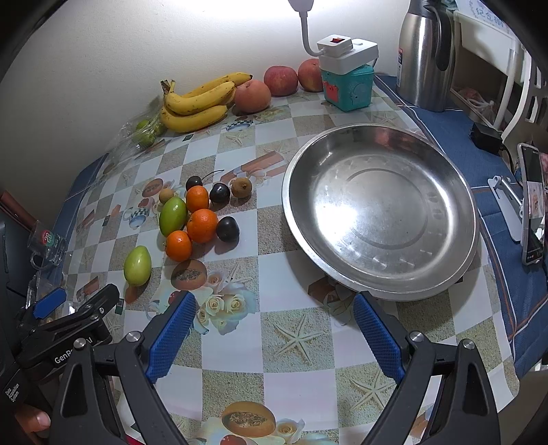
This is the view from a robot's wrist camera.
Looking through the camera, point (252, 88) is about 32.4 centimetres away.
Looking through the camera, point (233, 145) is about 32.6 centimetres away.
Looking through the camera, point (332, 327) is about 17.7 centimetres away.
Looking through the camera, point (370, 308) is about 9.0 centimetres away.
Looking through the camera, point (285, 234) is about 23.3 centimetres away.
Looking through the camera, point (251, 297) is about 20.8 centimetres away.
